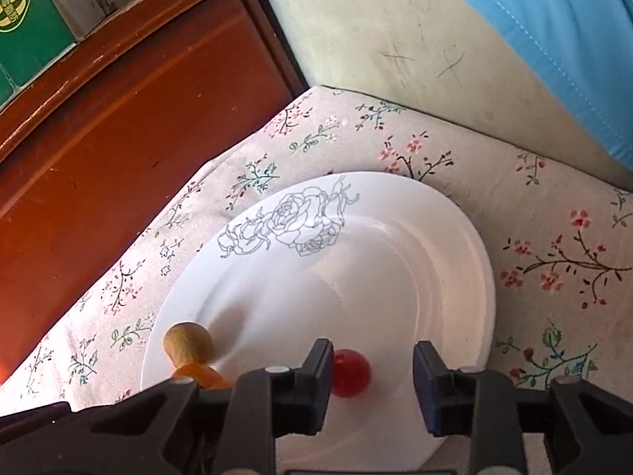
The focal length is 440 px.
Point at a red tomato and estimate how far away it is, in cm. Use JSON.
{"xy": [352, 374], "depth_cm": 17.9}
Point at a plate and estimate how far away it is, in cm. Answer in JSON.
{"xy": [385, 275], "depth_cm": 22.3}
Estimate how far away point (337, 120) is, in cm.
32.9
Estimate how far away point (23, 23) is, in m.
0.207
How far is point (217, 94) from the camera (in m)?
0.354
